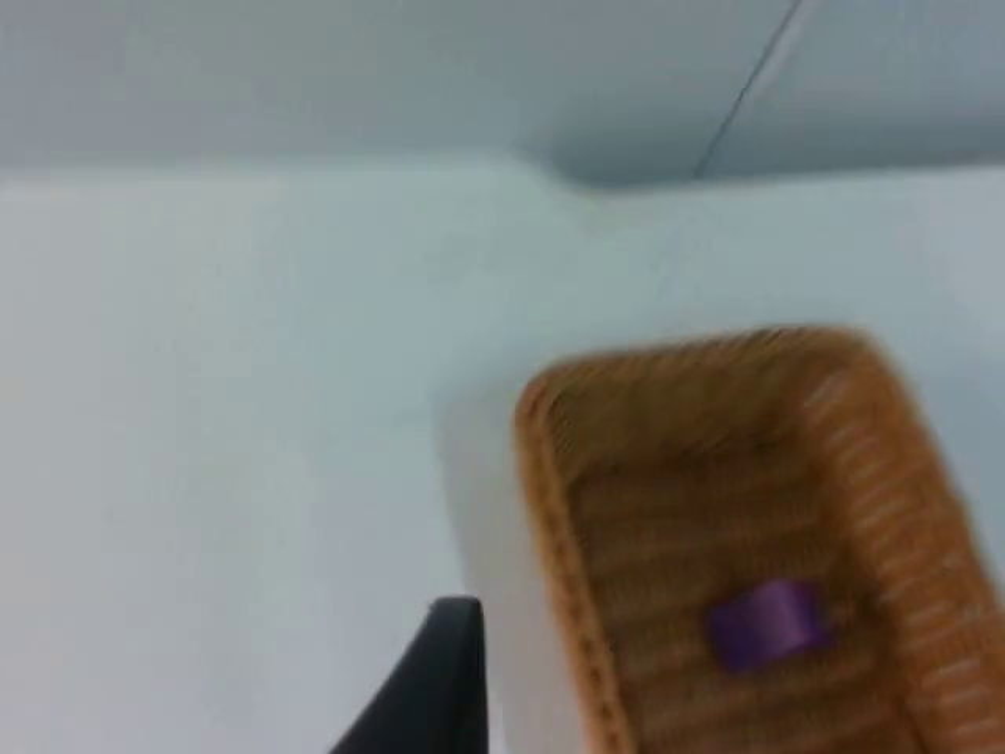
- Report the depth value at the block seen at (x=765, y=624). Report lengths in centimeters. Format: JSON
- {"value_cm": 44.5}
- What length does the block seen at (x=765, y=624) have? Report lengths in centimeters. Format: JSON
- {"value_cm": 5.4}
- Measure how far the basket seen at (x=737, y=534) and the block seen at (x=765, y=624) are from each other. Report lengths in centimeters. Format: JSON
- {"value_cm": 5.2}
